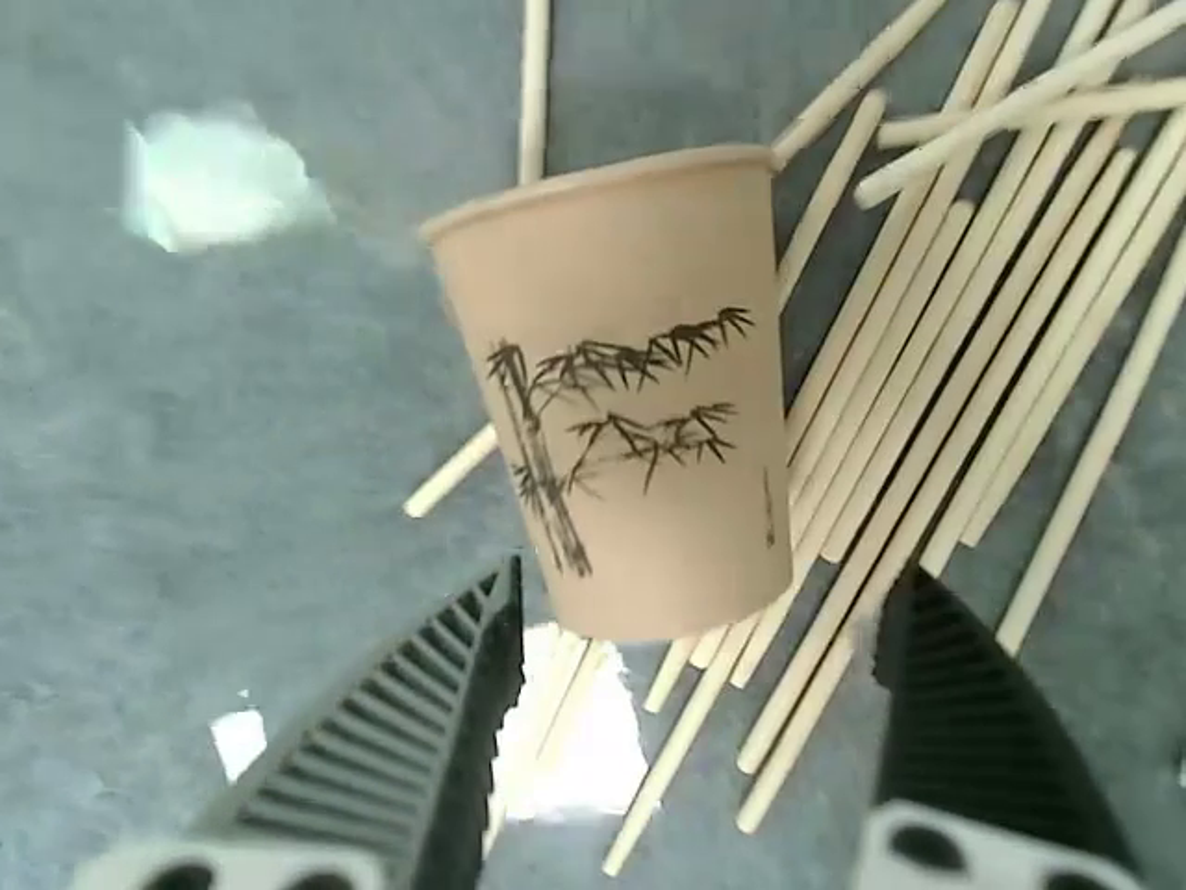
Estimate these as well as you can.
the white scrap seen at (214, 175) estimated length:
4.0 cm
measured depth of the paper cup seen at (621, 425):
13.4 cm
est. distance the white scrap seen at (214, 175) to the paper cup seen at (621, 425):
11.2 cm
